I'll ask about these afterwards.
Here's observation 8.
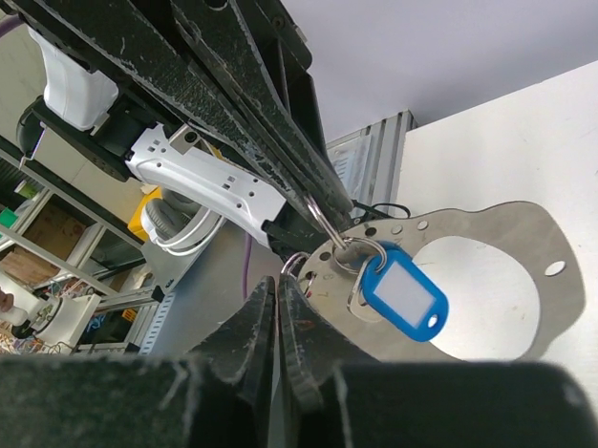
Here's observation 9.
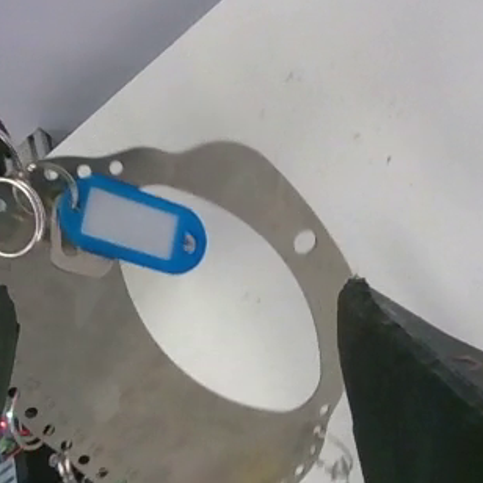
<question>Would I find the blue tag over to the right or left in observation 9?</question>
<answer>left</answer>
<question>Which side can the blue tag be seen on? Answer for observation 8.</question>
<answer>right</answer>
